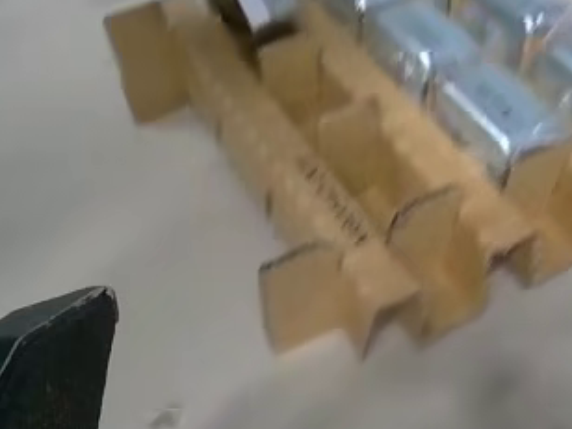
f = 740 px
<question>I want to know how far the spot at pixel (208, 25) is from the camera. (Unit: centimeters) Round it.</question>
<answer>31 centimeters</answer>
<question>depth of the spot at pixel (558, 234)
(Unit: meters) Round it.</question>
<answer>0.26 meters</answer>
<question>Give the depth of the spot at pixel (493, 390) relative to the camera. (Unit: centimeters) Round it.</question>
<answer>23 centimeters</answer>
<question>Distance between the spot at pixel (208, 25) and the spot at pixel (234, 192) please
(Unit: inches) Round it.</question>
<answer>3 inches</answer>
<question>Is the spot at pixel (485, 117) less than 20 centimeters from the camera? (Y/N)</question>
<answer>N</answer>
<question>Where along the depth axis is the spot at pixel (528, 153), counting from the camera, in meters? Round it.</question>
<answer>0.24 meters</answer>
